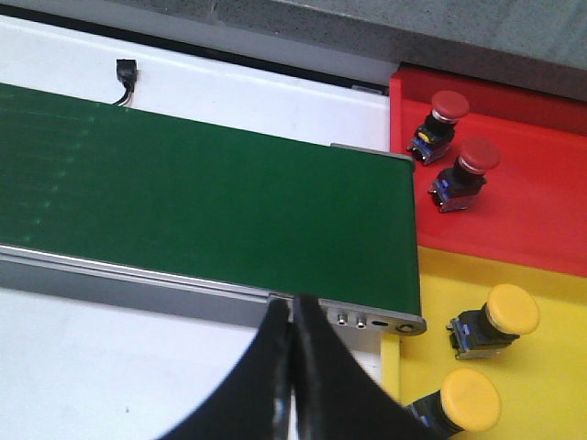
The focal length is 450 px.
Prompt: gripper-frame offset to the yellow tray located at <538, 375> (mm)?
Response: The yellow tray located at <538, 375> is 199 mm right, 188 mm down and 206 mm forward.

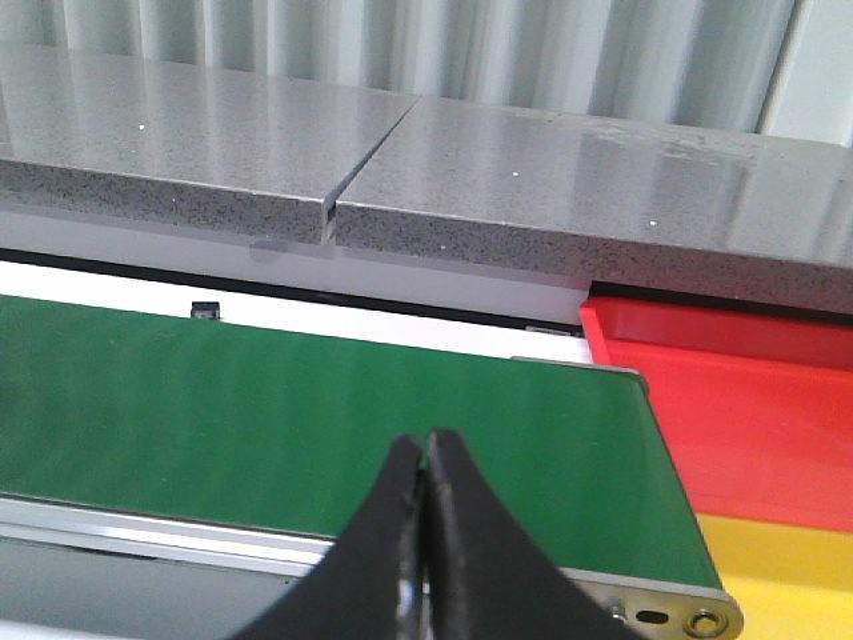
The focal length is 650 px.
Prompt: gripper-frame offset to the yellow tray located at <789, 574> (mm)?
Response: The yellow tray is 181 mm right, 174 mm down and 169 mm forward.

